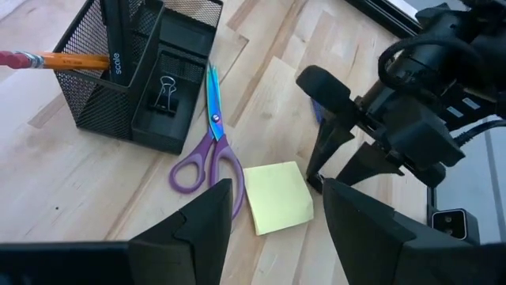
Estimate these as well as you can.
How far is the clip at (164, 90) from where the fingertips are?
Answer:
238 millimeters.
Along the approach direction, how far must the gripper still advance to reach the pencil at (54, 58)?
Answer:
83 millimeters forward.
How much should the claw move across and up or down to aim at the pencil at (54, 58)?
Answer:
Move 145 millimeters left and 52 millimeters up to align with the pencil at (54, 58).
